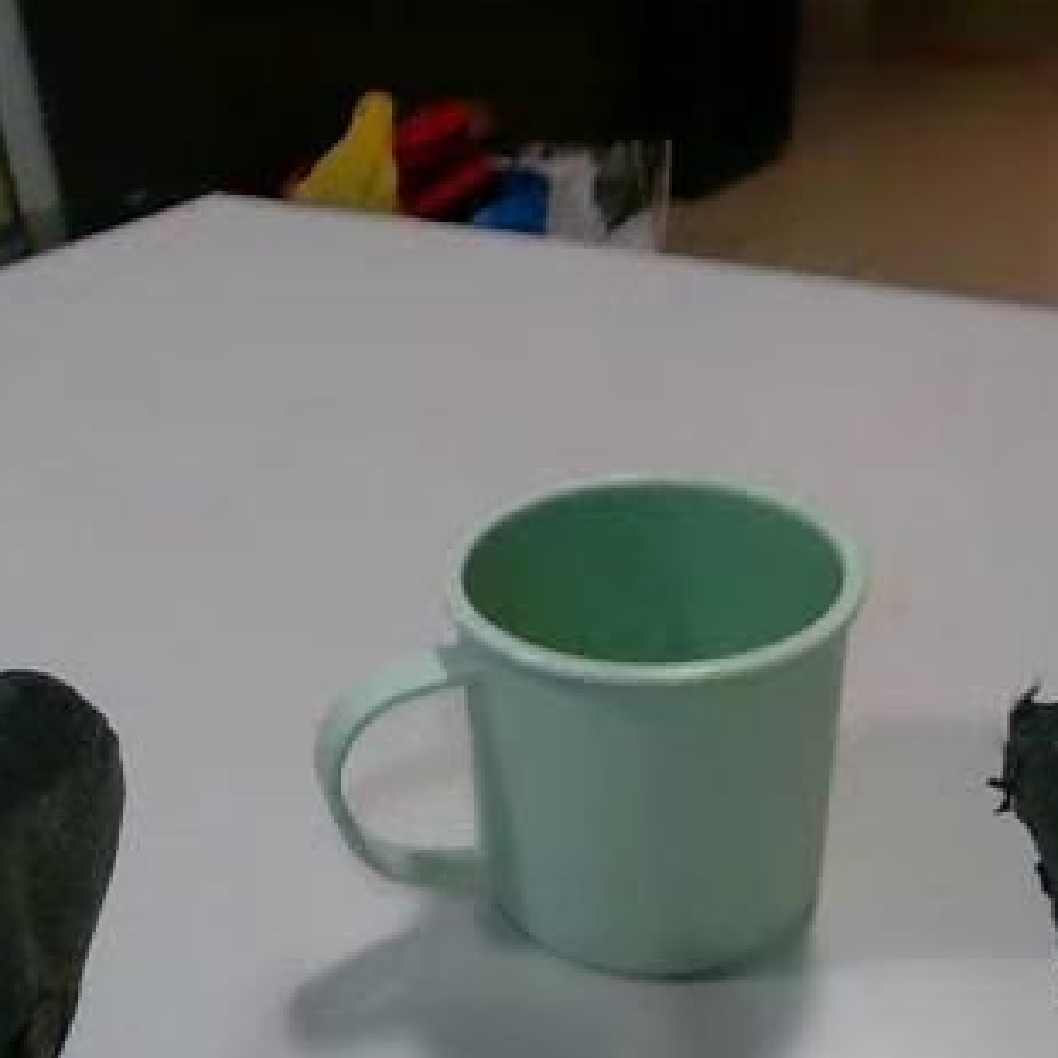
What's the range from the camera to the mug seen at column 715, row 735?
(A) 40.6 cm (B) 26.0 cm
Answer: B
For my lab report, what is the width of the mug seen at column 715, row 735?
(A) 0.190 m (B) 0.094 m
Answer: B
